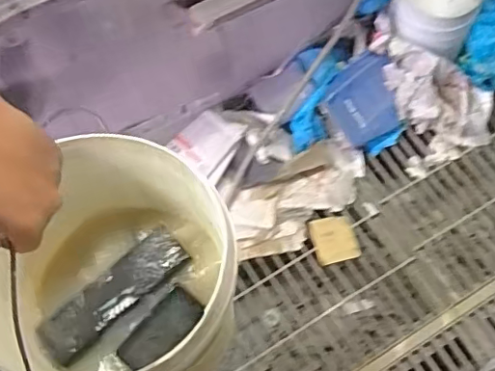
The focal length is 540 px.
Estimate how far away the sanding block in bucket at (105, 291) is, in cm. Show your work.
Edges: (46, 352), (177, 239)
Actual size ~ 24.2 cm
Size in pixels = sqrt((177 - 46)**2 + (352 - 239)**2) = 173 px
Depth = focal length * actual size / size in pixels = 540 * 24.2 / 173 = 75.5 cm
